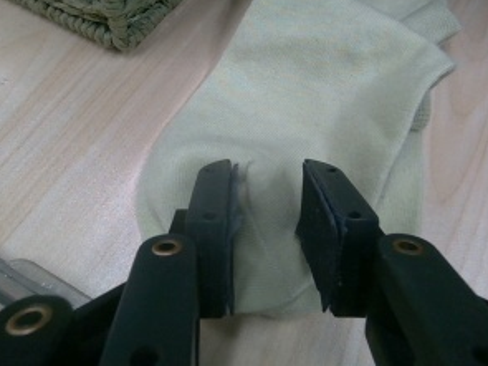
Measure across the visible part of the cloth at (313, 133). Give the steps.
True size ≈ 8.2 cm
Edge pixels: (216, 69), (419, 203)
Size in the image = √((419 − 216)² + (203 − 69)²) = 243 px
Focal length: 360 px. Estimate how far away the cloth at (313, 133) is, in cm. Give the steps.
Depth = focal length × true size ÷ size in the image = 360 × 8.2 ÷ 243 = 12.1 cm
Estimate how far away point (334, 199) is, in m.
0.078
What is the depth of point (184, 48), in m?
0.147
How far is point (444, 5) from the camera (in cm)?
17.1
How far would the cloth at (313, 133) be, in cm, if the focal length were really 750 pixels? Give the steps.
Depth = focal length × true size ÷ size in the image = 750 × 8.2 ÷ 243 = 25.3 cm
